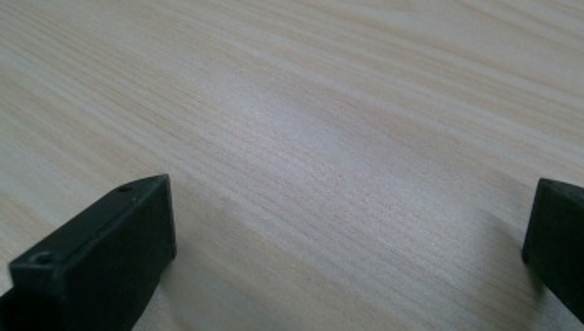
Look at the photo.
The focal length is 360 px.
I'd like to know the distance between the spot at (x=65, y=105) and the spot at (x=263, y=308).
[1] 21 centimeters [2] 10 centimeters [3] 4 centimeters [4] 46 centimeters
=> 2
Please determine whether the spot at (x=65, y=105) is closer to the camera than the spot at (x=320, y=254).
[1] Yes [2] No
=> 2
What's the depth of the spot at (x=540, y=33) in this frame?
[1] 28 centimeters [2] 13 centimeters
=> 2
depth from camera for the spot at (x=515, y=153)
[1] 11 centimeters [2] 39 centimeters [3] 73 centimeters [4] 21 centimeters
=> 1
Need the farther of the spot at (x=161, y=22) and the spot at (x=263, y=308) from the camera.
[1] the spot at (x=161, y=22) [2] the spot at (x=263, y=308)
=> 1
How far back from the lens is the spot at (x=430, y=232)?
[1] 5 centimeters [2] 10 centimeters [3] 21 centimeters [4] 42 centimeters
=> 2
